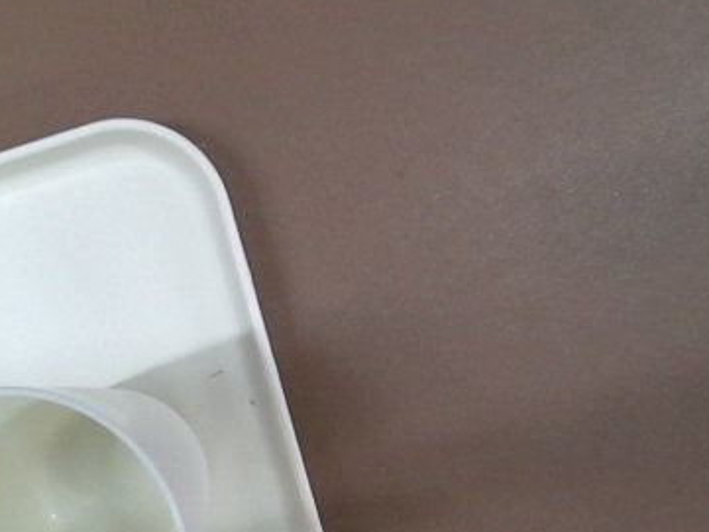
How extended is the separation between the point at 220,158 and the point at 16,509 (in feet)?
0.401

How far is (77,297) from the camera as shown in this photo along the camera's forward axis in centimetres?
23.0

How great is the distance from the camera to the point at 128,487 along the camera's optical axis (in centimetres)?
22.6

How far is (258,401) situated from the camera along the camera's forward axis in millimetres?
229

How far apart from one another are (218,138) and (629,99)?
0.124 meters

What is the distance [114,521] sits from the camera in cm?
22.4

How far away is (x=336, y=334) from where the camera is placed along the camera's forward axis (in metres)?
0.233

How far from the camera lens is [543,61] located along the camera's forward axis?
238 mm

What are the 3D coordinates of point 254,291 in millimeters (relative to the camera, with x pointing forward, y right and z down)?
(227, -30, 8)

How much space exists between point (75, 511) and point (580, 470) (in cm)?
15.6

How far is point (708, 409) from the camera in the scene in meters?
0.234

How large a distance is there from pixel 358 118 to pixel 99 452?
0.426ft

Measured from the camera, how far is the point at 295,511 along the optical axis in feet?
0.746

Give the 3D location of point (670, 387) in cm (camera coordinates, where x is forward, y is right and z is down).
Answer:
(23.4, 9.5, 3.7)

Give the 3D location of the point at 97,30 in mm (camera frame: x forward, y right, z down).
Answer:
(236, -80, -73)

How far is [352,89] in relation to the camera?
237 millimetres

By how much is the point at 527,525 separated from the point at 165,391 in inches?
4.67

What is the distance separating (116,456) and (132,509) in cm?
1.7
